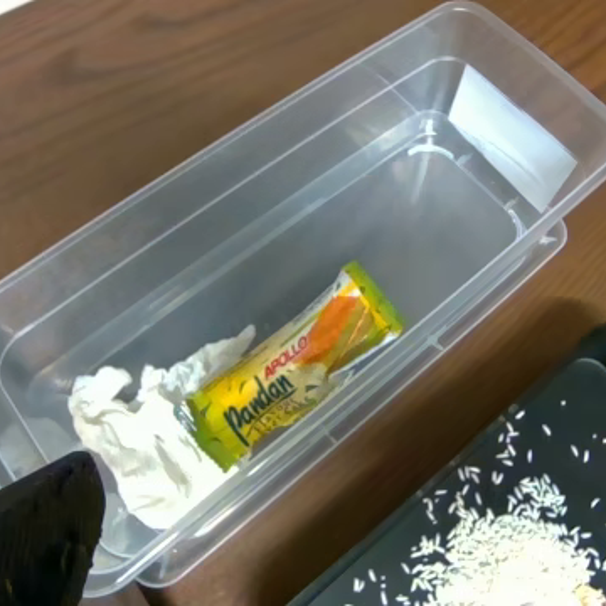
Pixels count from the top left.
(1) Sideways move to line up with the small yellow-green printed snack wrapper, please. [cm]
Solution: Estimate: 4.7 centimeters left.
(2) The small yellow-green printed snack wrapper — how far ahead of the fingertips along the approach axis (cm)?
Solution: Looks like 18.4 centimeters.
